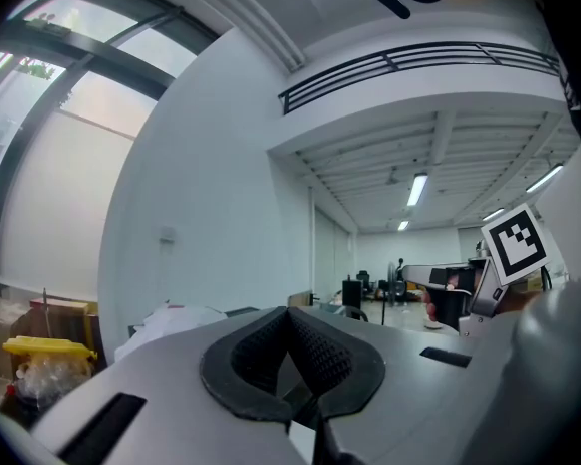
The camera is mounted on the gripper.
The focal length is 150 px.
[request] camera to the surface at <255, 168> distance pls
Write numbers in words.
[reply] One hundred fifty centimetres.
[request] How far away from the viewer does the surface at <276, 160> sit? Write numbers in words.
[reply] One hundred eighty-two centimetres.
[request] What is the Euclidean distance between the surface at <276, 160> and the surface at <255, 168>? Write numbers in words.
[reply] Forty-five centimetres.
